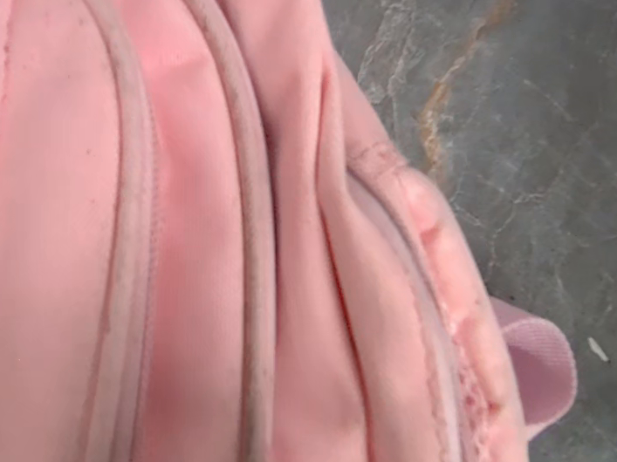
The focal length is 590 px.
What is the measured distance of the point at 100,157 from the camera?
11.3 centimetres

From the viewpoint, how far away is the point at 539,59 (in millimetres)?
241

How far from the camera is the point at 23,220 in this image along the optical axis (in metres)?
0.111

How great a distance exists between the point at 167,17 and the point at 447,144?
0.127m

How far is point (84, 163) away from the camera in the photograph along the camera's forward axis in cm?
11.3

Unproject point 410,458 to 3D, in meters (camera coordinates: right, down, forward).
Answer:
(0.019, 0.042, 0.125)

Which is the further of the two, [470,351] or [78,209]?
[470,351]

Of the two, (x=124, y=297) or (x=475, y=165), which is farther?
(x=475, y=165)

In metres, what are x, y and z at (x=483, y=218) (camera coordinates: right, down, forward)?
(0.059, -0.005, 0.221)

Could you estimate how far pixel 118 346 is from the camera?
0.106 m

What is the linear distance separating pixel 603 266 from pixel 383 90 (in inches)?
3.83

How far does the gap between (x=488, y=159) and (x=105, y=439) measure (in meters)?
0.170

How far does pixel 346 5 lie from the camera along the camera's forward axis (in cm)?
22.1

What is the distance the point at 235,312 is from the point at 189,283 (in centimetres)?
1.0

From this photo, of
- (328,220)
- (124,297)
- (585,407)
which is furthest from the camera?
(585,407)

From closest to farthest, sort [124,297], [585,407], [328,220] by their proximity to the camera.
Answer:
[124,297]
[328,220]
[585,407]

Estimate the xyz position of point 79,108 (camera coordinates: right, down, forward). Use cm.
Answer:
(-4.8, -2.4, 11.4)

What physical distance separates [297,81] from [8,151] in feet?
0.212

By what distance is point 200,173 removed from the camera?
0.119 metres

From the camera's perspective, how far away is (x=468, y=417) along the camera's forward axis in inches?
5.54

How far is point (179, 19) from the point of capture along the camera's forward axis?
0.125 meters

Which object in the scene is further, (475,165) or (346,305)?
(475,165)

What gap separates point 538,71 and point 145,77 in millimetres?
171
